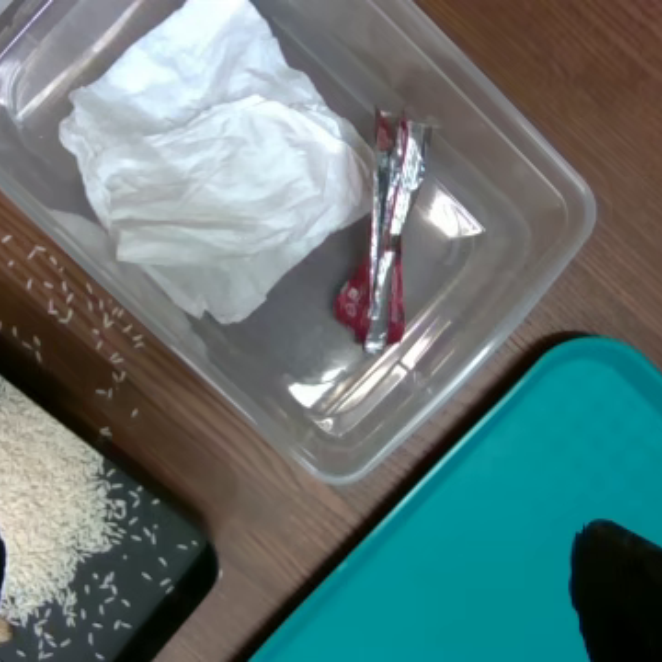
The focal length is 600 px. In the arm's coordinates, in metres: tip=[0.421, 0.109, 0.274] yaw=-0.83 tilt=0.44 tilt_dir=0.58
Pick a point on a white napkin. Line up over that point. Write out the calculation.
White napkin: at (225, 166)
Where the gripper would land: (258, 377)
Error right in the picture ~ -0.019 m
Error up in the picture ~ 0.119 m
Picture right, in the arm's axes = (cos(yaw), sin(yaw)) = (cos(-0.83), sin(-0.83)) = (0.675, -0.738)
Picture up, in the arm's axes = (-sin(yaw), cos(yaw)) = (0.738, 0.675)
Move = error right * picture right + error up * picture up = -0.019 * (0.675, -0.738) + 0.119 * (0.738, 0.675) = (0.075, 0.094) m
New position = tip + move = (0.421, 0.109) + (0.075, 0.094) = (0.496, 0.203) m
Length of the move = sqrt(0.075**2 + 0.094**2) = 0.120 m
Already lined up (within 0.02 m)? 0.120 >= 0.02, so no
